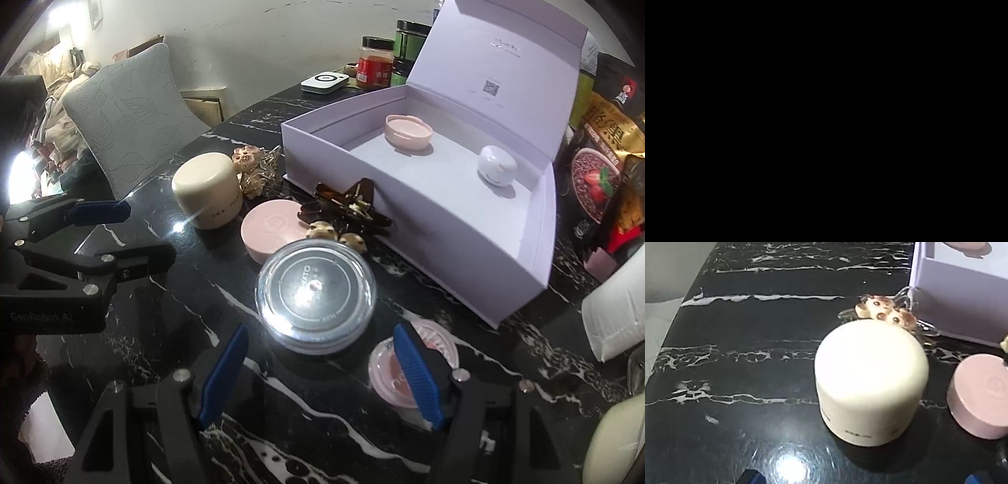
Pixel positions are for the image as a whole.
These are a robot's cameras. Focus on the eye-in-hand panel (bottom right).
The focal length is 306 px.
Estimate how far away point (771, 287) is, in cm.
23.5
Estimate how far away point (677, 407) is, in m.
0.170
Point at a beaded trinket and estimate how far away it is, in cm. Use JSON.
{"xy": [884, 311], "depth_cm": 16.6}
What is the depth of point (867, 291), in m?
0.237
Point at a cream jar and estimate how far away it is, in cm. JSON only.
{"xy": [872, 381], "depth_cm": 13.0}
